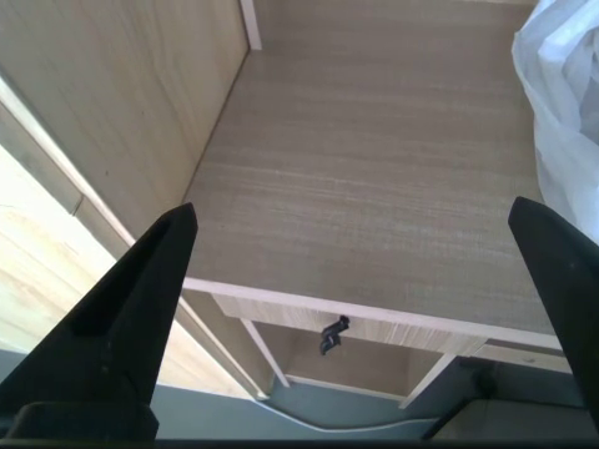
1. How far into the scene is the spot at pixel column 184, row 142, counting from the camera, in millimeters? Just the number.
393
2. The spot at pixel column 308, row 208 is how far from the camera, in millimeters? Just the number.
393
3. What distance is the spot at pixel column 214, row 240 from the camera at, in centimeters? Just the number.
38.1
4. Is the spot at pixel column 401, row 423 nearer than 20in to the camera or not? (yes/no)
No
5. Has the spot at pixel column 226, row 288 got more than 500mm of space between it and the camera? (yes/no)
No
